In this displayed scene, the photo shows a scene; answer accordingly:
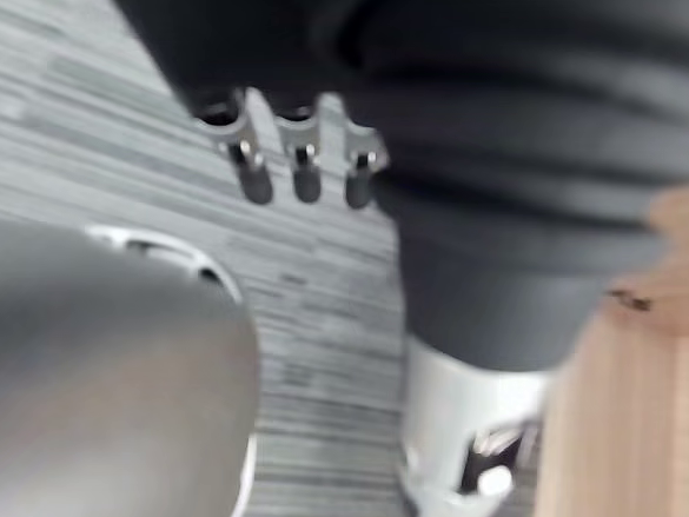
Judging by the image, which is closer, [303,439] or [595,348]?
[303,439]

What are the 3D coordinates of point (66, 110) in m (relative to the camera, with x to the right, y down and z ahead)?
(-0.385, -0.206, 0.512)

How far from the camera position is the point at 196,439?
11.3cm

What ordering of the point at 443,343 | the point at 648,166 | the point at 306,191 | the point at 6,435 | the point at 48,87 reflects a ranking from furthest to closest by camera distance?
the point at 48,87 > the point at 306,191 > the point at 443,343 > the point at 6,435 > the point at 648,166

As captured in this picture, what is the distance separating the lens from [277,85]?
0.213 ft

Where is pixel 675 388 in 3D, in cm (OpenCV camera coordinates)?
(74.4, 29.1, 75.8)

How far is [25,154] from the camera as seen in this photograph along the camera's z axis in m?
0.488

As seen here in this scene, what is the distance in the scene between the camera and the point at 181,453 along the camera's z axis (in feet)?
0.353

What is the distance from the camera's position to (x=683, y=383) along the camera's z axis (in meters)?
0.756

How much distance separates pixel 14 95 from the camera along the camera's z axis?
496mm

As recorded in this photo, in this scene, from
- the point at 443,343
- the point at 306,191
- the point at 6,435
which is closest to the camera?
the point at 6,435

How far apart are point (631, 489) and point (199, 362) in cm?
92.0

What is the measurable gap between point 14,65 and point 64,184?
0.587 ft

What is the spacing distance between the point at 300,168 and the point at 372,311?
45.8 cm

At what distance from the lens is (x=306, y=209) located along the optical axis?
607 mm

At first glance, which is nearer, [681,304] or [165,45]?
[165,45]

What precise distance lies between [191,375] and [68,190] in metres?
0.513

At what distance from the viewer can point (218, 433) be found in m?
0.122

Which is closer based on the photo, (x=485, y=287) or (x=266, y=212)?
(x=485, y=287)

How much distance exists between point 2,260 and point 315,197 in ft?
0.487

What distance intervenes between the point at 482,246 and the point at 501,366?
0.050 m

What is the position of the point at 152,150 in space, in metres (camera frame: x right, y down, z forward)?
(-0.282, -0.160, 0.539)

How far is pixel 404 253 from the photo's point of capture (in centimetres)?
9.5
